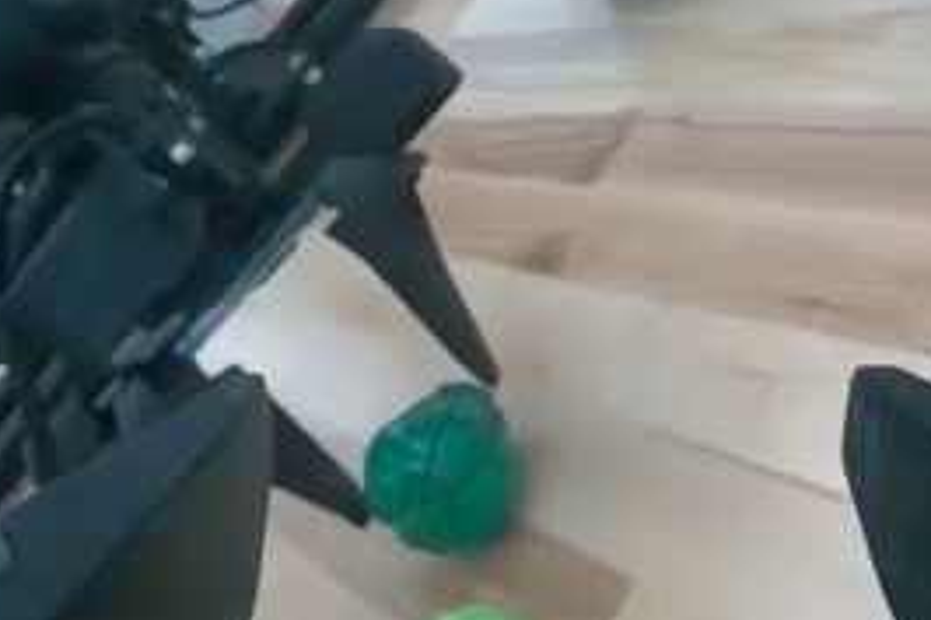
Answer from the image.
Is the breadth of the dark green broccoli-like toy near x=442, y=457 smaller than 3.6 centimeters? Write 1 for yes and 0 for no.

0

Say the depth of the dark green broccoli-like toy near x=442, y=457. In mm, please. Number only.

352

